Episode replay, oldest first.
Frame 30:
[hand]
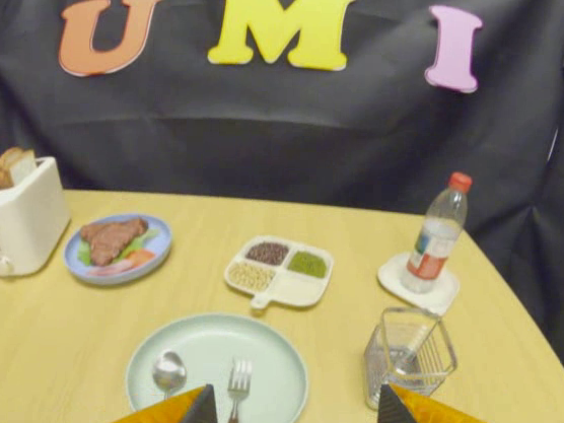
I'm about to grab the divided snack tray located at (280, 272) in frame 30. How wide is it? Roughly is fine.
163 mm
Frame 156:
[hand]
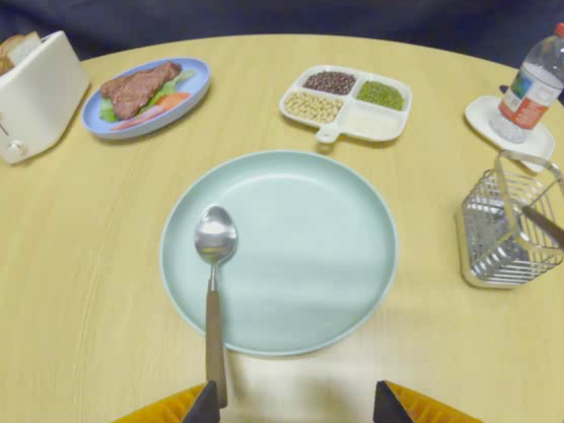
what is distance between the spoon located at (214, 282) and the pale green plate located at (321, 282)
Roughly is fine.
87 mm
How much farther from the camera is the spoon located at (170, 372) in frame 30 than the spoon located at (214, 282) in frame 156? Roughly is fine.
72 mm
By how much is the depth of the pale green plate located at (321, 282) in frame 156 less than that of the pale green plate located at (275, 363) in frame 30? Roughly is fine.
96 mm
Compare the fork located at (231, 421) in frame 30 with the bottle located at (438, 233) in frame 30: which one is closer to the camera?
the fork
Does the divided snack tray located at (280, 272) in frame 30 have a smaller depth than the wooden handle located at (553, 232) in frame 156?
nope
